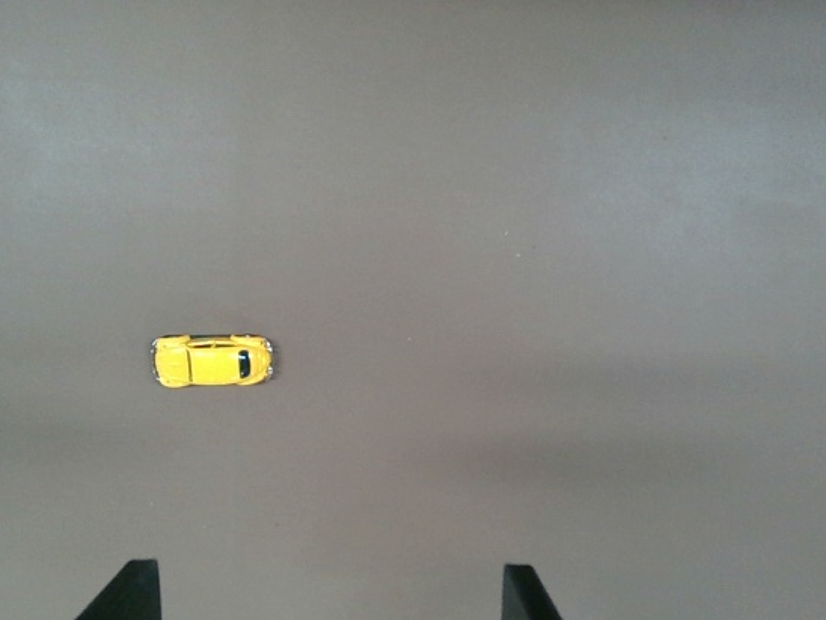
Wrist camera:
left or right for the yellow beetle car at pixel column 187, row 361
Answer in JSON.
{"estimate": "left"}
